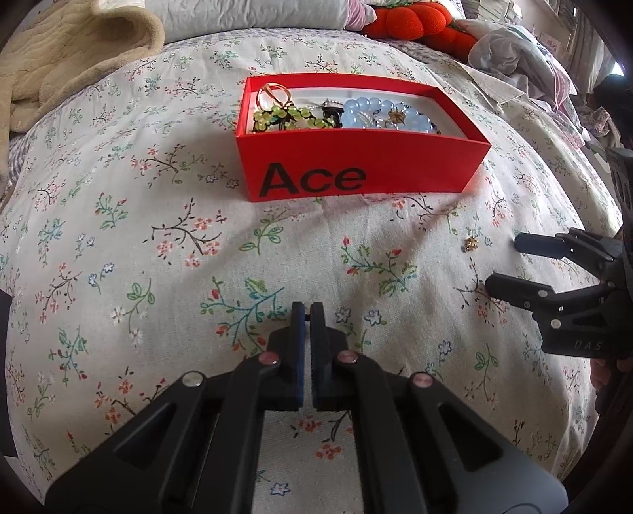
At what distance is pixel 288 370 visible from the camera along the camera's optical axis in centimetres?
7.4

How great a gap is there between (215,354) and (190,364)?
0.015 metres

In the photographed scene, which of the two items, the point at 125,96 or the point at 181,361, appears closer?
the point at 181,361

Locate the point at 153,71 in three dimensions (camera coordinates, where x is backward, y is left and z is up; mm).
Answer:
(-262, 251, 294)

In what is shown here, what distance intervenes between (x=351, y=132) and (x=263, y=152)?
0.050 m

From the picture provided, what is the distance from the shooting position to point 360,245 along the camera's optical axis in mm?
147

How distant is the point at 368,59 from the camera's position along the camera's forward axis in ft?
1.082

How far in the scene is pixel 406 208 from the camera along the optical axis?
161 millimetres

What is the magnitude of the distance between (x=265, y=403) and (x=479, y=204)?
0.204 m

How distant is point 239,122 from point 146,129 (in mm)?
178

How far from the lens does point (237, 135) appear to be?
0.117 m

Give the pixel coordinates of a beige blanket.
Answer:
(71, 63)

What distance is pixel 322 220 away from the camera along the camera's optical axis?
0.500 feet

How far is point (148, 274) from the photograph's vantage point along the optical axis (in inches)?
4.99

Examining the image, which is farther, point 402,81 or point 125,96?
point 125,96

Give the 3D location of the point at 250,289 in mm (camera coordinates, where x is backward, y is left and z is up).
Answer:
(-129, 30, -22)

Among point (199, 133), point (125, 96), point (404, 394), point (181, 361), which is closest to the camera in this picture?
point (404, 394)

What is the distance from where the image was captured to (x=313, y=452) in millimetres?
83

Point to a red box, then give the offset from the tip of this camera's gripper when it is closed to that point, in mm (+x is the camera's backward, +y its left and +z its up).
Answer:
[356, 166], offset (-16, -32, 87)
